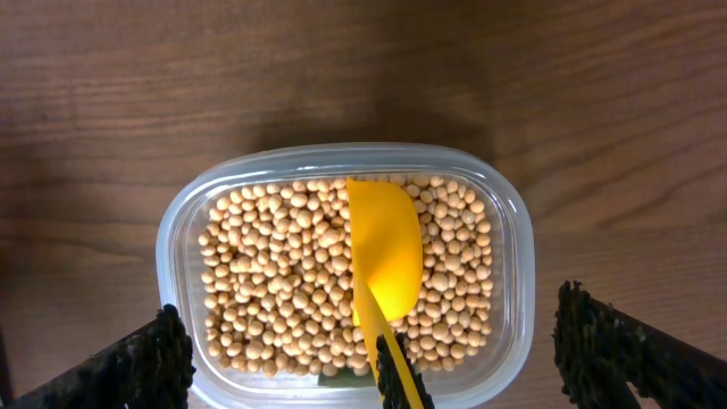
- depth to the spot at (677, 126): 21cm
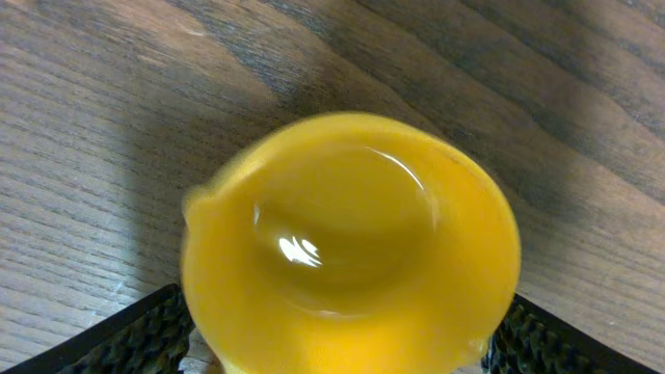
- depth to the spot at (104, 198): 9cm
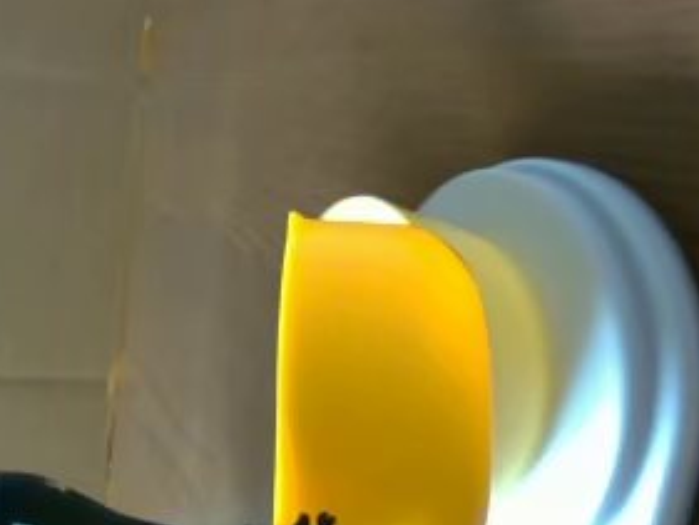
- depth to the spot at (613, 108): 29cm
